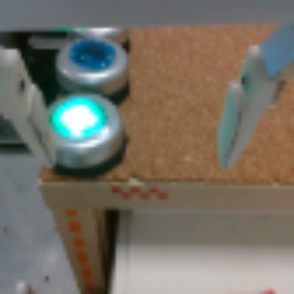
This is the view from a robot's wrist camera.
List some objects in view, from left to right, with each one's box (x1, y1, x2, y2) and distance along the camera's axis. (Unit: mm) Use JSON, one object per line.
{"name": "round silver push light", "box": [49, 94, 126, 168], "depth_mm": 292}
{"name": "round silver push light", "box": [56, 38, 130, 94], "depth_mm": 339}
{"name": "round silver push light", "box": [70, 28, 130, 46], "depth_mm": 396}

